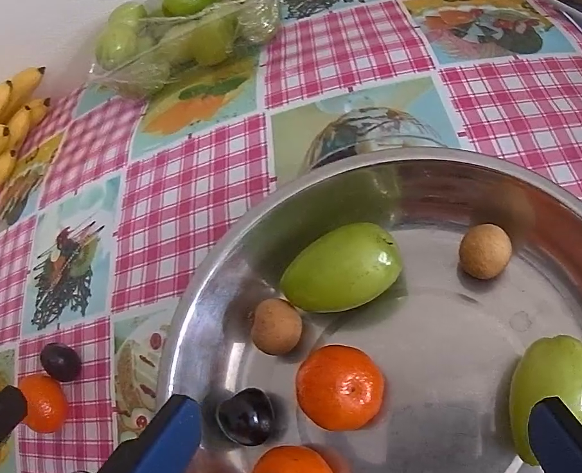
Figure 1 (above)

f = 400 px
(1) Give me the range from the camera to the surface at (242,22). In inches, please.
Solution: 11.5 inches.
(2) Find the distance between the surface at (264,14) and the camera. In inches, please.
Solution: 11.5 inches.
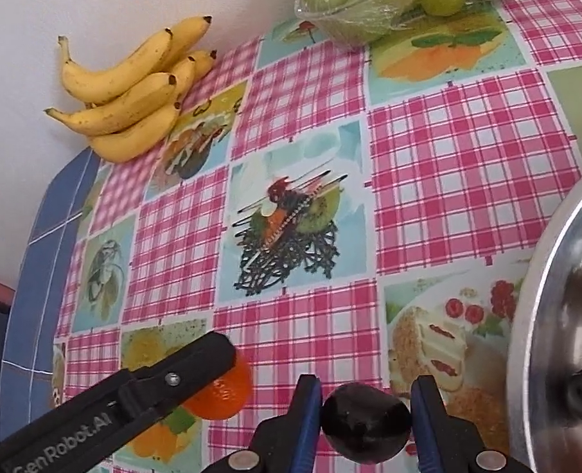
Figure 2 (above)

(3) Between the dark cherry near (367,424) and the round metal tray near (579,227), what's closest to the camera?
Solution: The dark cherry.
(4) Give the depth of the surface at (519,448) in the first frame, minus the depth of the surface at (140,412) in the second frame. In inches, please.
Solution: 0.8 inches.
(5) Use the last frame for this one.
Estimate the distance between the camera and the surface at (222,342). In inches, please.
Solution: 6.5 inches.
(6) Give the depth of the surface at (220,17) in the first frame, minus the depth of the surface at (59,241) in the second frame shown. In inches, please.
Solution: -9.6 inches.
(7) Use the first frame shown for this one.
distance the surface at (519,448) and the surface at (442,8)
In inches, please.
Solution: 13.1 inches.
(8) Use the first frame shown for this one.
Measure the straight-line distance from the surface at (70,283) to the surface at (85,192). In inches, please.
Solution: 3.3 inches.
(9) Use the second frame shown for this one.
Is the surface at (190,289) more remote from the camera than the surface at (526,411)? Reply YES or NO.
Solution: YES.
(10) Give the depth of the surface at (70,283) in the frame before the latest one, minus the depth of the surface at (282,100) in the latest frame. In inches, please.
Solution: -2.2 inches.
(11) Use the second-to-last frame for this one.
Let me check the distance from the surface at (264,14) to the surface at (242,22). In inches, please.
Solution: 0.8 inches.
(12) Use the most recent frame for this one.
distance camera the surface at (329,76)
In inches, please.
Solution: 12.4 inches.
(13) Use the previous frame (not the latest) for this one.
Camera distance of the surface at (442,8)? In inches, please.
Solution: 11.3 inches.
